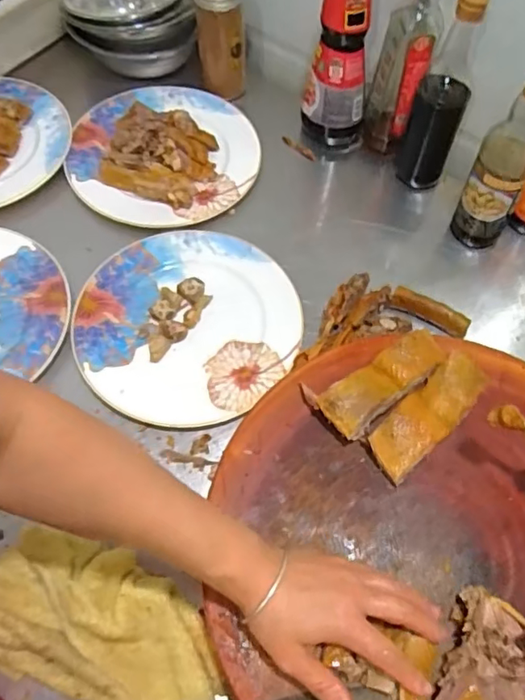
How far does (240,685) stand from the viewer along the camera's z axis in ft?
1.36

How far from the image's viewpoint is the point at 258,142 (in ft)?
2.61

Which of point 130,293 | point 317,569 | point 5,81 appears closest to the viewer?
point 317,569

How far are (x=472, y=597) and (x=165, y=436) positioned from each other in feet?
1.10

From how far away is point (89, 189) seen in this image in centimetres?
74.3

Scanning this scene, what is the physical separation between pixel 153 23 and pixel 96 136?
169mm

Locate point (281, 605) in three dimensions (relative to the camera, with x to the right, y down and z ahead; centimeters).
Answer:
(1.4, 18.5, 39.3)

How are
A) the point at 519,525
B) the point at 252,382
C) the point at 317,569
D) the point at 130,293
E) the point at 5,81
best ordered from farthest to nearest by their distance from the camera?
the point at 5,81
the point at 130,293
the point at 252,382
the point at 519,525
the point at 317,569

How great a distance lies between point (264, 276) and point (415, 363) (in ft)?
0.78

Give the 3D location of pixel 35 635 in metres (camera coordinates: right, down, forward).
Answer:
(-0.187, 0.237, 0.460)

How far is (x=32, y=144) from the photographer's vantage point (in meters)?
0.78

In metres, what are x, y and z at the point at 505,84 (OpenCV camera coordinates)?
(0.290, -0.316, 0.659)

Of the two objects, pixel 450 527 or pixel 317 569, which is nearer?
pixel 317 569

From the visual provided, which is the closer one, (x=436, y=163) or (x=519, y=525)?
(x=519, y=525)

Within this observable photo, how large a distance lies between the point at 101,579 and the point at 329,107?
0.63 metres

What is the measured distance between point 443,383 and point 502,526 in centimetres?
13.7

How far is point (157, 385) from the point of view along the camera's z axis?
61.1 centimetres

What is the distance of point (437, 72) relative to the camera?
2.206ft

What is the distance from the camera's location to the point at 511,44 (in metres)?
0.62

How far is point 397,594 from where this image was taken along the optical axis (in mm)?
414

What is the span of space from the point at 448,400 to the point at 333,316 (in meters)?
0.18

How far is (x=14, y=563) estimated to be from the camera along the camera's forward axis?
1.611ft

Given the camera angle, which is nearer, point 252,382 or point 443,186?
point 252,382
